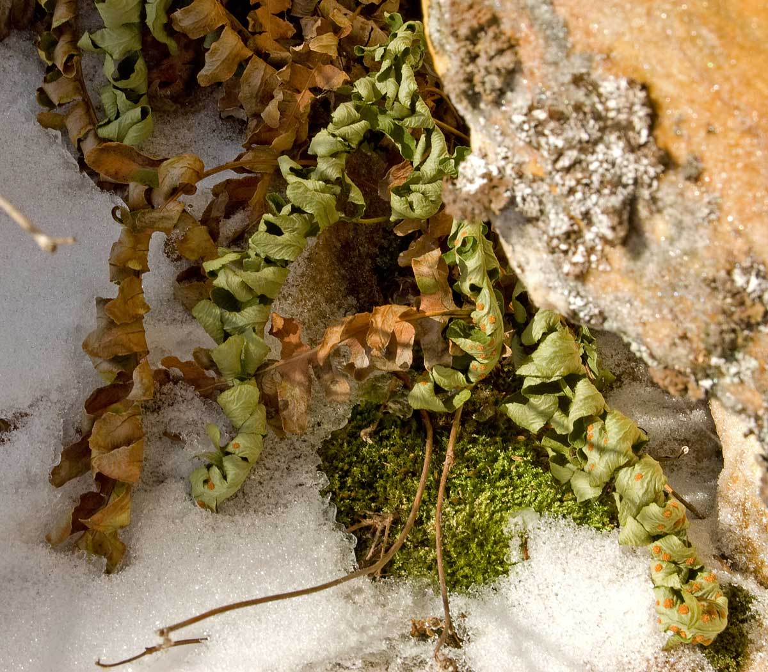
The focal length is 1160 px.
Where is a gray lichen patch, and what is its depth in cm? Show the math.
Pixel: (576, 164)
Edges: (564, 271), (596, 77)
Size in pixels = sqrt((596 - 564)**2 + (271 - 77)**2) = 197 px
Actual size ~ 3.7 cm
Depth = focal length * actual size / size in pixels = 1160 * 3.7 / 197 = 21.8 cm
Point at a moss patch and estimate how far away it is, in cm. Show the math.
Pixel: (469, 490)
Edges: (322, 467), (614, 515)
Size in pixels = sqrt((614 - 322)**2 + (515 - 467)**2) = 296 px
Actual size ~ 7.4 cm
Depth = focal length * actual size / size in pixels = 1160 * 7.4 / 296 = 29.0 cm
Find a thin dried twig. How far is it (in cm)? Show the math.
Pixel: (311, 588)
Edges: (104, 667), (429, 473)
Size in pixels = sqrt((429 - 104)**2 + (667 - 473)**2) = 378 px
Actual size ~ 8.8 cm
Depth = focal length * actual size / size in pixels = 1160 * 8.8 / 378 = 27.0 cm
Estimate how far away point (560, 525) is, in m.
0.29
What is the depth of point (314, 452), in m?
0.29
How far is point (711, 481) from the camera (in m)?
0.30
